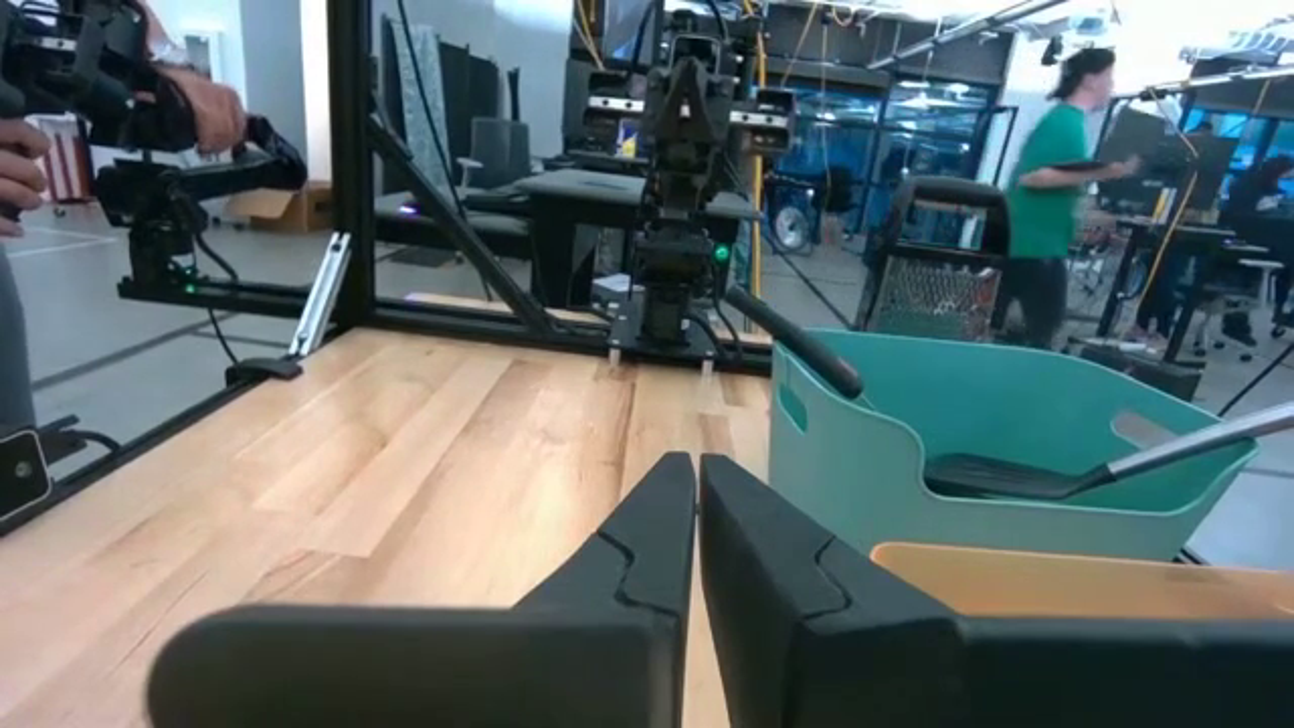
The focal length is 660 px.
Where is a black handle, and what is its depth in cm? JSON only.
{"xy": [805, 346], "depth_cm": 46.9}
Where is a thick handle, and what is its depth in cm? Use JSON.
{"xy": [1274, 421], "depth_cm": 37.5}
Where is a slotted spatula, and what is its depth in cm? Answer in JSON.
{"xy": [967, 476], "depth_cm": 45.6}
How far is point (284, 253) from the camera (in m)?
4.644
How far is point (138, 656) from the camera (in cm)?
29.6
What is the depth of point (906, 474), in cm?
35.6
